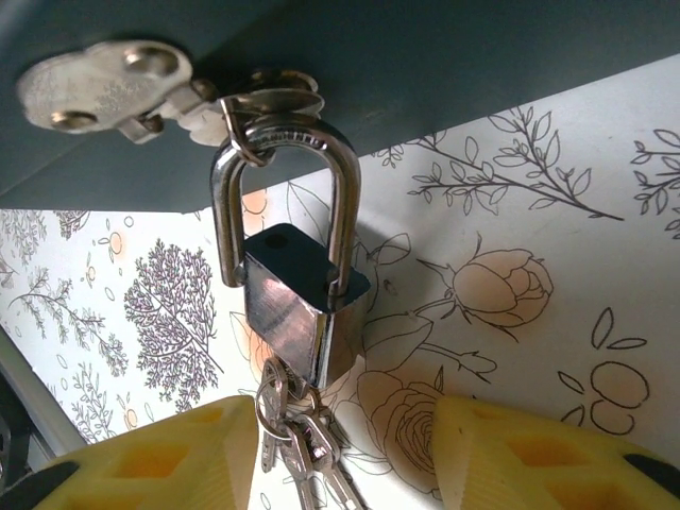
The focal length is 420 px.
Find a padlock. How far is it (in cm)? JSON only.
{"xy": [305, 291], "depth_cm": 8.3}
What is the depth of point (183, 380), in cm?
14.7
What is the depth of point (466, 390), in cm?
8.9
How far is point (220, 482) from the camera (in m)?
0.065
